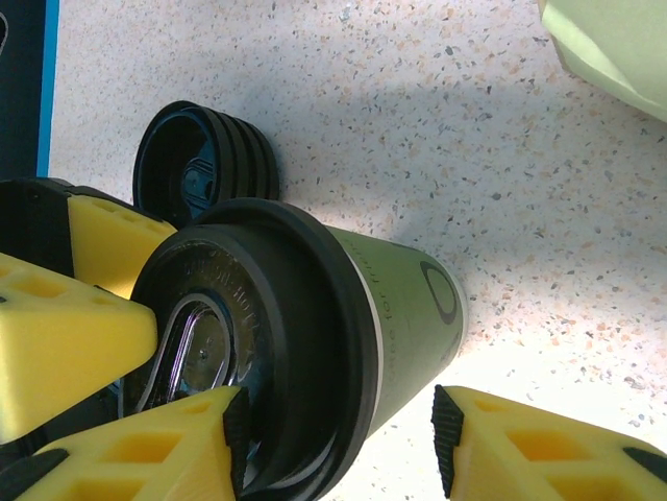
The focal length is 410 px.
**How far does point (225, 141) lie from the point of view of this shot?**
219 millimetres

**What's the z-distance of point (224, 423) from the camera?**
77 millimetres

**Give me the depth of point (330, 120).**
237 millimetres

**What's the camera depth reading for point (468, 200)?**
188 millimetres

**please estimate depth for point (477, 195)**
185 millimetres

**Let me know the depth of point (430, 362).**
144 millimetres

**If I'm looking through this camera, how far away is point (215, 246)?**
103 millimetres

